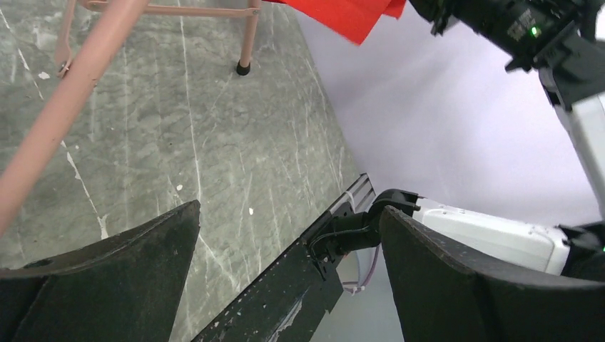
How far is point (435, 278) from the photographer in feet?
0.284

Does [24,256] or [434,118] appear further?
[434,118]

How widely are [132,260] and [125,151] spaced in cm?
22.4

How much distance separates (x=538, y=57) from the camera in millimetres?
355

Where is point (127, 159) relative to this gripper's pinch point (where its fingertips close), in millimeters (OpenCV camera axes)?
(-153, -29, 129)

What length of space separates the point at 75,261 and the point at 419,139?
0.746 m

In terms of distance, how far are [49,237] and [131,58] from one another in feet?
0.631

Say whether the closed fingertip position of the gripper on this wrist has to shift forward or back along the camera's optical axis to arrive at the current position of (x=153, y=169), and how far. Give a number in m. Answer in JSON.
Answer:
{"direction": "forward", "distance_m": 0.148}

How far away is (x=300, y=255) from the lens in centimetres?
45.4

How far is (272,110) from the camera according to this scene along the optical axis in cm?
51.8

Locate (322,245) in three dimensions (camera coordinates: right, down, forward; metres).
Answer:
(0.034, 0.117, 0.499)

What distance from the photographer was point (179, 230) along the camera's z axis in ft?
0.406

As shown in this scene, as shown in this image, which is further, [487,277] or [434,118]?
[434,118]

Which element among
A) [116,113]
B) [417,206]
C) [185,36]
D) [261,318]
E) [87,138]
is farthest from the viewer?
[417,206]

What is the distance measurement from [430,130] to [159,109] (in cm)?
60.0

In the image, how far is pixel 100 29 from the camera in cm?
14.1

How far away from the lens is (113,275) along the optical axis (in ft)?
0.266

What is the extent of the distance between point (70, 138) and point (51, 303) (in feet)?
0.767

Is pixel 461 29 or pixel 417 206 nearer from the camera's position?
pixel 417 206

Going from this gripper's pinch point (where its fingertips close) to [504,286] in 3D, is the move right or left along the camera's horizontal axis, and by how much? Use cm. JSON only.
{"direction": "right", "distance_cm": 4.5}

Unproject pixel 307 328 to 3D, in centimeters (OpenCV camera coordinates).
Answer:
(0.8, 20.9, 41.4)

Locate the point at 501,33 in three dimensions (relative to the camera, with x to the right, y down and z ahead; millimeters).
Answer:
(244, -171, 372)

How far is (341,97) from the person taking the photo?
784 millimetres

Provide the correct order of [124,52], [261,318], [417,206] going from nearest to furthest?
1. [124,52]
2. [261,318]
3. [417,206]

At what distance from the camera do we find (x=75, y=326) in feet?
0.224

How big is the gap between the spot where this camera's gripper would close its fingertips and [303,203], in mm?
362

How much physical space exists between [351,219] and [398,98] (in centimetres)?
35.7
